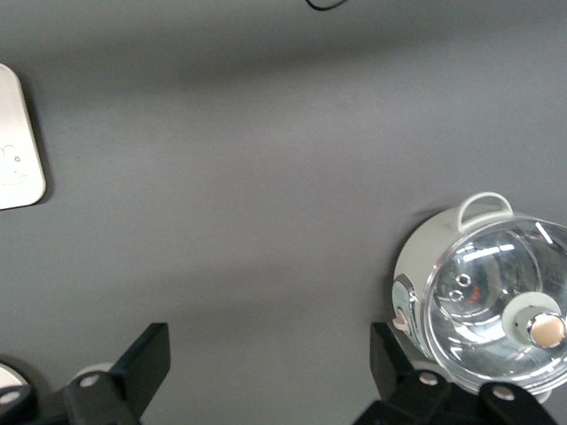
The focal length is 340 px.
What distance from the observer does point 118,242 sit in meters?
0.569

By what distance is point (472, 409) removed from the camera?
0.320 ft

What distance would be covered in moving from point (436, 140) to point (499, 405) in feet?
1.686

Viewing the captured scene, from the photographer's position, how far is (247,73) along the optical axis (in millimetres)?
529

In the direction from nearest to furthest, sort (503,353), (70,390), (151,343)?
1. (70,390)
2. (151,343)
3. (503,353)

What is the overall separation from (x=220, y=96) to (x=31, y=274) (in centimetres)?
44.1

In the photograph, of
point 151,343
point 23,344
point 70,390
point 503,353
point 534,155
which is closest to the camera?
point 70,390

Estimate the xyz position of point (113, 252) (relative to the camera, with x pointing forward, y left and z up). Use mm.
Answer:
(572, 288, -65)

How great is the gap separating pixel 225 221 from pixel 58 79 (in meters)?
0.343

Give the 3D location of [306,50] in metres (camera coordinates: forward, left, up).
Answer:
(0.524, -0.032, 0.252)

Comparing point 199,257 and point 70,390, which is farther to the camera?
point 199,257

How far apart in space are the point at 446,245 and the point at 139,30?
1.790 feet

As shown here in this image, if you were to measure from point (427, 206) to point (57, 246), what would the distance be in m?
0.619

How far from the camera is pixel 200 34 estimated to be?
0.522 metres

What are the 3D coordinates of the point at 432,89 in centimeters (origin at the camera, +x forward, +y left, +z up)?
(53.0, -22.9, 19.3)

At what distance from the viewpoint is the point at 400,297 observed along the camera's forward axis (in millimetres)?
493

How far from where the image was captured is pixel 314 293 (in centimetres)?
57.9

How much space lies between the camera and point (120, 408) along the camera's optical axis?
9.0cm

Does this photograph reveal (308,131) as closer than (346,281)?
Yes

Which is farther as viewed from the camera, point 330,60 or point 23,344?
point 23,344

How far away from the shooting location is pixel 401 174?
0.549 m

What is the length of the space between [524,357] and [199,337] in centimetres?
50.0

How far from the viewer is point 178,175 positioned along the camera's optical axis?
552 millimetres
